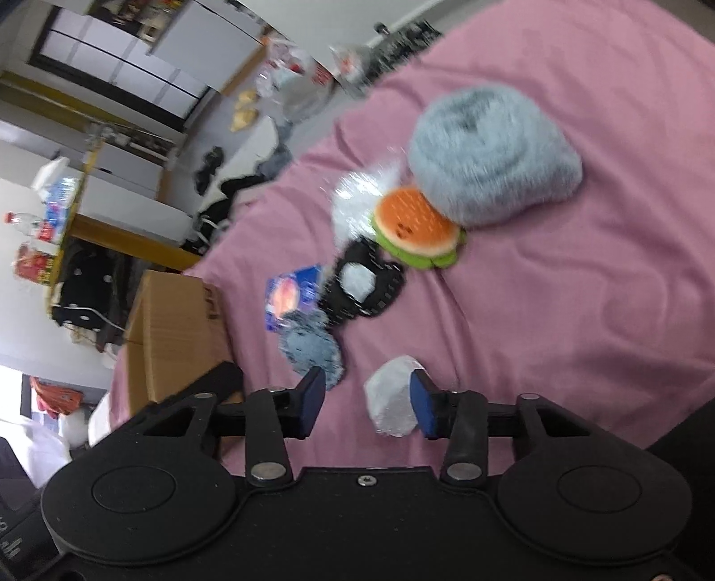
By my estimate, point (x=201, y=193) is 1655 millimetres from the camera.
Relative to the camera, the white wad at (x=391, y=409) sits at a depth of 181 millimetres.
Behind point (x=480, y=330), at a greater camera distance, sits point (x=189, y=177), by 1798 millimetres.
The range from the camera to point (x=231, y=65) is 1771 millimetres.
From the viewpoint of this photo, point (x=274, y=202) is 355 millimetres away.
Looking at point (x=240, y=31) and point (x=562, y=431), the camera sits closer to point (x=562, y=431).
The distance separating point (x=201, y=193) and the white wad at (x=391, y=409) is roughly 1865 millimetres.
